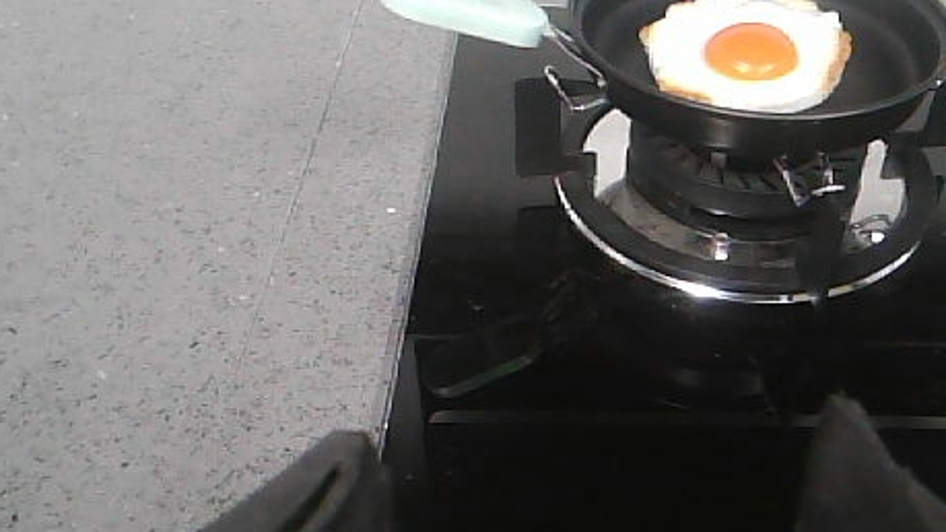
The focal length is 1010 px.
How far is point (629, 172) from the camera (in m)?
0.466
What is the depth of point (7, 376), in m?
0.383
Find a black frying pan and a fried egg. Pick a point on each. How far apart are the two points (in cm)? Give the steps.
Black frying pan: pixel (901, 29), depth: about 45.8 cm
Fried egg: pixel (761, 50), depth: about 43.0 cm
Gap in the image plane: about 6.9 cm
Depth gap = 45.8 - 43.0 = 2.8 cm
Total distance = sqrt(gap in the image plane^2 + depth gap^2) = sqrt(6.9^2 + 2.8^2) = 7.4 cm
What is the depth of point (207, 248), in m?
0.441
